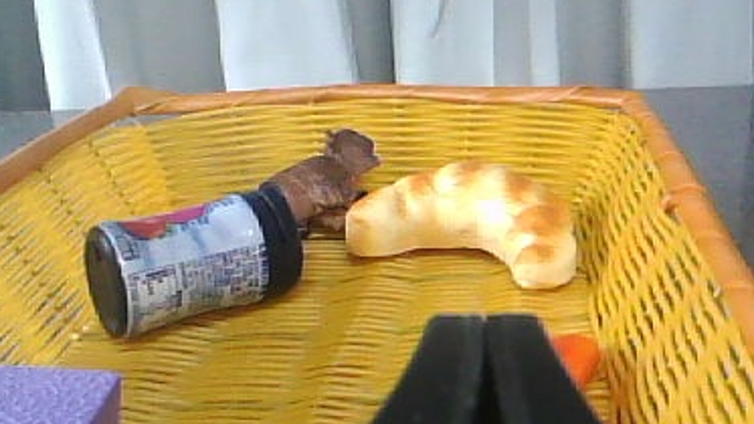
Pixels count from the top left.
Is the part of the yellow basket @ [249, 394] lost if only the left half of the frame is kept? Answer: no
If a laser dot intended for the small bottle @ [158, 269] fell on the croissant @ [492, 208], would the dot be off to the left or right of where it should be? Answer: right
As a diptych made by cutting this image in two, which panel omits the croissant @ [492, 208], left or right? Answer: left
To set a sponge in the same half of the image as the part of the yellow basket @ [249, 394], should the robot put it in the right or left half? Answer: left
